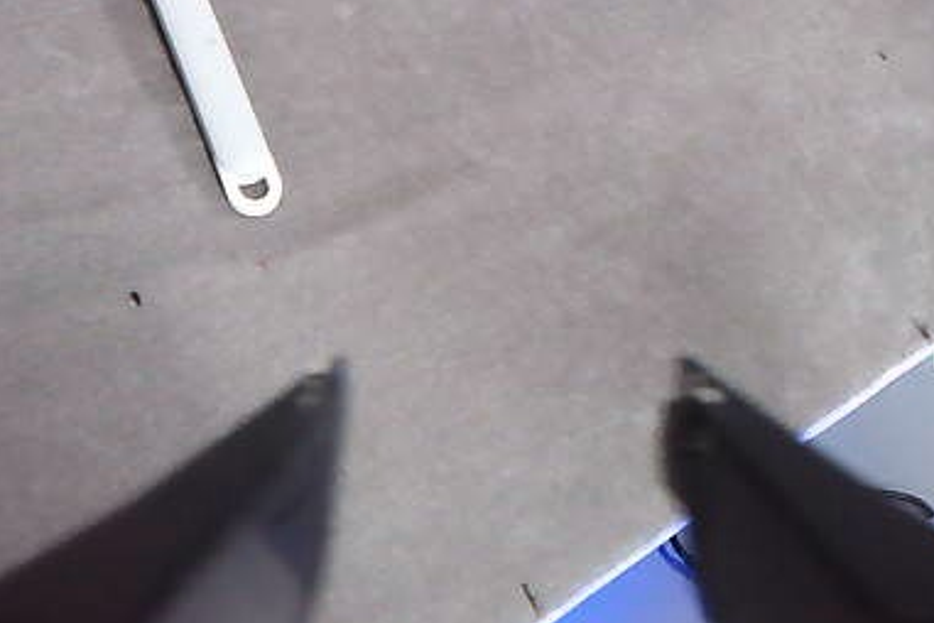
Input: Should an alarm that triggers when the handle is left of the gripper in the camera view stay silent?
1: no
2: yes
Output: 1
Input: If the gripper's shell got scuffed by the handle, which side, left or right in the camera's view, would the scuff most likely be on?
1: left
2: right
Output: 1
